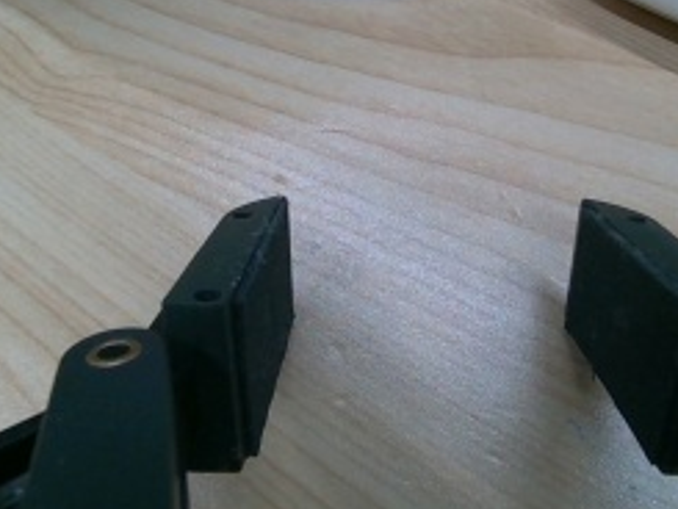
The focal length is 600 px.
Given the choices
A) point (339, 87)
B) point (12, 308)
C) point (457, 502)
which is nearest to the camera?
point (457, 502)

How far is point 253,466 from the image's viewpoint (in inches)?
3.88

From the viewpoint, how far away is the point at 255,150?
0.13m

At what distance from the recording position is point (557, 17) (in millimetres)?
140

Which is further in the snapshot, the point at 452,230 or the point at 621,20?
the point at 621,20

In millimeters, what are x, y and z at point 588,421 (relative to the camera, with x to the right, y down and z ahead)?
(41, 28, 98)

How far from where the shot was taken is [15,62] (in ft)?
0.47

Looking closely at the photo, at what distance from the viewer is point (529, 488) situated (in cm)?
9.4

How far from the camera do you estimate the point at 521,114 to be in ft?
0.42

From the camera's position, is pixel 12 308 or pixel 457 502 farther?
pixel 12 308

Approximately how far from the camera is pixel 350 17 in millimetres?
144

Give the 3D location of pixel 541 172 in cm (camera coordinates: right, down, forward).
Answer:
(4.2, -1.7, 12.0)

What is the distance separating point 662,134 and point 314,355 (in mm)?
87

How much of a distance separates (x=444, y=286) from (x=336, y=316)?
0.067 ft

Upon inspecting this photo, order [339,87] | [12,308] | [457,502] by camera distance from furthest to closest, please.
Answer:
[339,87]
[12,308]
[457,502]

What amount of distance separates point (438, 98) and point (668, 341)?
79 mm

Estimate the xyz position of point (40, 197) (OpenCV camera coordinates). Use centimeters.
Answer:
(-6.0, -1.2, 12.5)

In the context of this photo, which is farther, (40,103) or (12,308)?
(40,103)

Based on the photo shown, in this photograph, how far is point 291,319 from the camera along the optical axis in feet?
0.36

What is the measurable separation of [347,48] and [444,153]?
0.04 meters

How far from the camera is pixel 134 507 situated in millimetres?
47

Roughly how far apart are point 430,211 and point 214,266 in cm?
5.5

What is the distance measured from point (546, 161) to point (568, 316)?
35mm
